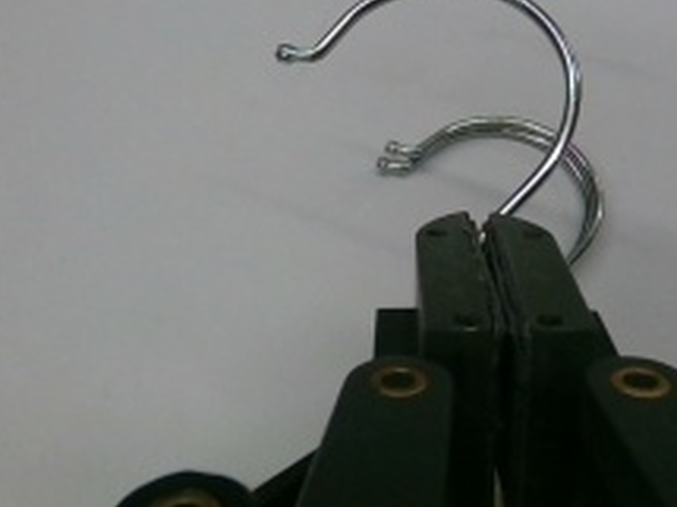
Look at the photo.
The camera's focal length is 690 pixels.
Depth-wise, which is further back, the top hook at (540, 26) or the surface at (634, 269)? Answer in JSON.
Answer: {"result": "top hook at (540, 26)"}
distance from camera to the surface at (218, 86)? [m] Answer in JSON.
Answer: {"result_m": 0.193}
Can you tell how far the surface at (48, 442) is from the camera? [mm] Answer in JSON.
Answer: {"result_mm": 154}
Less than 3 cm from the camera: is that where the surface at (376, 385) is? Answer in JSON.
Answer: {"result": false}
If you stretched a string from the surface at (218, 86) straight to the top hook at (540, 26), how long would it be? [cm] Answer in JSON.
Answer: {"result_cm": 9.0}
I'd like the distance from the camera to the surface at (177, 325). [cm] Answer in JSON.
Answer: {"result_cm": 16.1}
